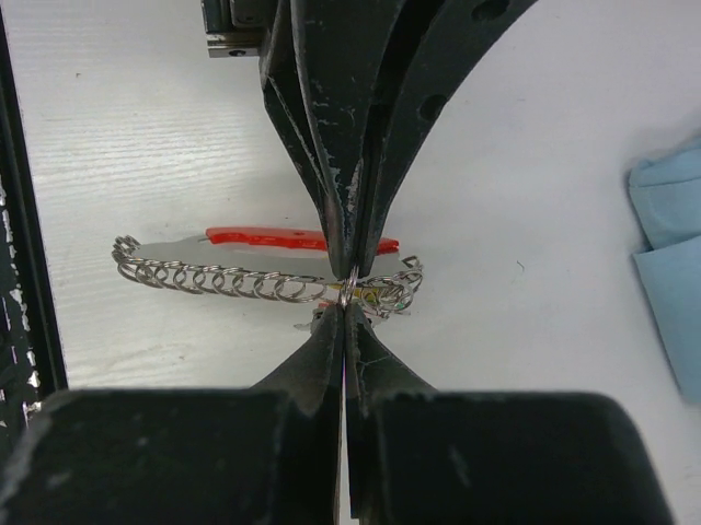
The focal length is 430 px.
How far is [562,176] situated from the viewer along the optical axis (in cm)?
31.8

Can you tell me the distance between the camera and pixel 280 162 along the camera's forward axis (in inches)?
10.73

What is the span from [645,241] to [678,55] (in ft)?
0.50

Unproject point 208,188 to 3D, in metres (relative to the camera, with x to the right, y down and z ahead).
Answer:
(-0.087, -0.047, 0.263)

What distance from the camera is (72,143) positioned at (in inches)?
9.70

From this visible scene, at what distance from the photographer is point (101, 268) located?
9.85 inches

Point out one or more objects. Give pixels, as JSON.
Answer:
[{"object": "yellow tag", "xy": [374, 292]}]

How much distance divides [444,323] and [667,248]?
170mm

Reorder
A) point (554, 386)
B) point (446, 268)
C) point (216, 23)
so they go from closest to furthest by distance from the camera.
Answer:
point (216, 23)
point (446, 268)
point (554, 386)

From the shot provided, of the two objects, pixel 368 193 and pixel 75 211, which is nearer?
pixel 368 193

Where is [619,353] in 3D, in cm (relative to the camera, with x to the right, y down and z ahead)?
(21.0, 7.0, 33.1)

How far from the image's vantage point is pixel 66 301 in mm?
246

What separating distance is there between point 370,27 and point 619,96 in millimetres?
331

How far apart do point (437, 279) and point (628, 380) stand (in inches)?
7.13

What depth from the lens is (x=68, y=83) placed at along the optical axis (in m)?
0.25

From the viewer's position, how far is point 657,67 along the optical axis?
33.6 centimetres

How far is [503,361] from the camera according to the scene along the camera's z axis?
308 mm

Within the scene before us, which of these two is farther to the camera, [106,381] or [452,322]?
[452,322]
